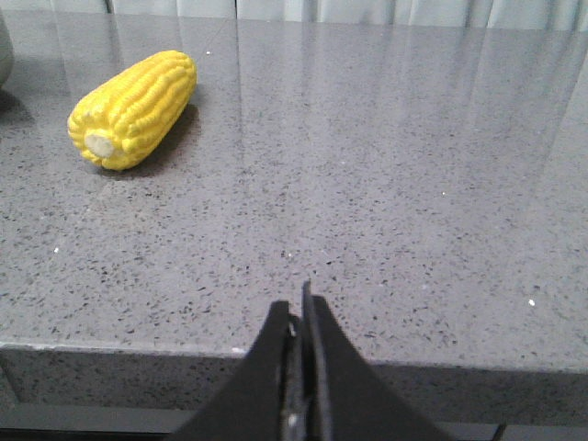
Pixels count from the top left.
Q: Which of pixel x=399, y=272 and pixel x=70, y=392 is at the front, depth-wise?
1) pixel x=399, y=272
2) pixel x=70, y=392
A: 2
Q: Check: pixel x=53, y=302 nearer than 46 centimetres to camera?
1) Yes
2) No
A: 1
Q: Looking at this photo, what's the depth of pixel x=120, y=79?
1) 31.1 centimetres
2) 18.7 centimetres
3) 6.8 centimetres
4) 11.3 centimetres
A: 1
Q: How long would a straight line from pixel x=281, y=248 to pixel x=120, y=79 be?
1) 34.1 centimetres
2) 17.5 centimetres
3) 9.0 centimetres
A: 2
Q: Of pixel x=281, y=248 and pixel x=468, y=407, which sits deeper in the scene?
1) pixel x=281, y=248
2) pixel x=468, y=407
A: 1
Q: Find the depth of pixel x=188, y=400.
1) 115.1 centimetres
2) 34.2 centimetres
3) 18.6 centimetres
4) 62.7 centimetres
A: 3
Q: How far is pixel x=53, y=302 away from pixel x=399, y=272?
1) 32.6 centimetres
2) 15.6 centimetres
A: 2
